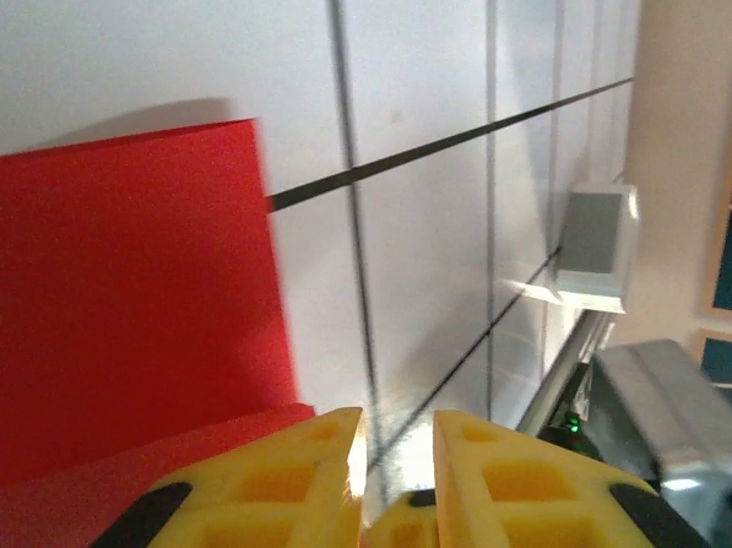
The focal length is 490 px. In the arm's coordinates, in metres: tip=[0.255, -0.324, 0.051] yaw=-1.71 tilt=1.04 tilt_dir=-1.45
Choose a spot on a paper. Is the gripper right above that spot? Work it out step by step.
Paper: pixel (135, 291)
Where the gripper would land: (262, 384)
Gap right in the picture ≈ -0.026 m
Gap up in the picture ≈ 0.030 m
Picture right, in the arm's axes = (cos(yaw), sin(yaw)) = (cos(-1.71), sin(-1.71)) = (-0.139, -0.990)
Picture up, in the arm's axes = (-sin(yaw), cos(yaw)) = (0.990, -0.139)
Move = gap right * picture right + gap up * picture up = -0.026 * (-0.139, -0.990) + 0.030 * (0.990, -0.139) = (0.033, 0.022) m
New position = tip + move = (0.255, -0.324) + (0.033, 0.022) = (0.288, -0.302) m
Length of the move = sqrt(0.033^2 + 0.022^2) = 0.040 m
Lined up (within 0.02 m)? 0.040 >= 0.02, so no
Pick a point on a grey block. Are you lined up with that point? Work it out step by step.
Grey block: pixel (597, 248)
Where the gripper would land: (262, 384)
Gap right in the picture ≈ 0.276 m
Gap up in the picture ≈ -0.016 m (measured parallel to the ground, though from here the point appears above the landing spot)
Picture right, in the arm's axes = (cos(yaw), sin(yaw)) = (cos(-1.71), sin(-1.71)) = (-0.139, -0.990)
Picture up, in the arm's axes = (-sin(yaw), cos(yaw)) = (0.990, -0.139)
Move = gap right * picture right + gap up * picture up = 0.276 * (-0.139, -0.990) + (-0.016) * (0.990, -0.139) = (-0.054, -0.271) m
New position = tip + move = (0.255, -0.324) + (-0.054, -0.271) = (0.201, -0.595) m
Length of the move = sqrt((-0.054)^2 + (-0.271)^2) = 0.276 m
Lined up (within 0.02 m)? 0.276 >= 0.02, so no
